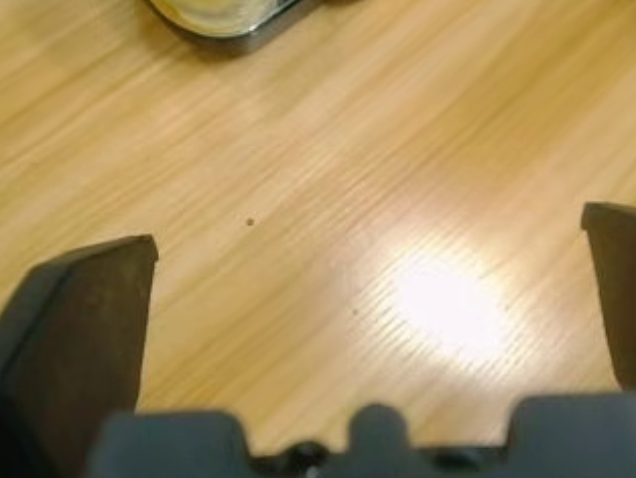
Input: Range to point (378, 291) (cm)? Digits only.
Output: 30.7
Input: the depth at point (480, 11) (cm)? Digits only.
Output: 36.1
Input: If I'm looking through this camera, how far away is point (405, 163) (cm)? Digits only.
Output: 32.7
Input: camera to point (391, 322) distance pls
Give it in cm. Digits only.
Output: 30.4
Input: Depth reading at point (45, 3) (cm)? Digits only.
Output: 31.5
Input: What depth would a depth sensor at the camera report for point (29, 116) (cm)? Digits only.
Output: 29.9
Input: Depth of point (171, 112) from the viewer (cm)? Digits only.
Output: 31.2
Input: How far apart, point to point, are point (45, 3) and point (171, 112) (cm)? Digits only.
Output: 8.0
